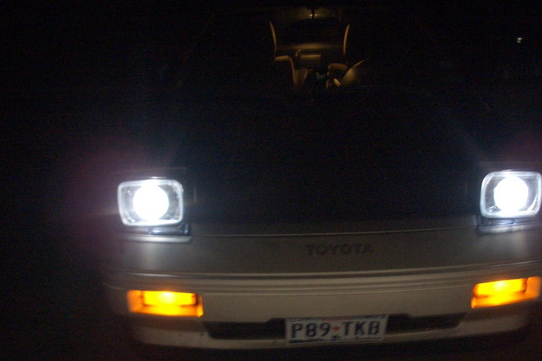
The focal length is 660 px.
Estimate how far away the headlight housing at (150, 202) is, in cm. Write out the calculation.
Edges: (117, 203), (183, 203)
Physical size ≈ 21.0 cm
Size in the image = 183 − 117 = 66 px
Distance from the camera = focal length × physical size ÷ size in the image = 660 × 21.0 ÷ 66 = 210.0 cm
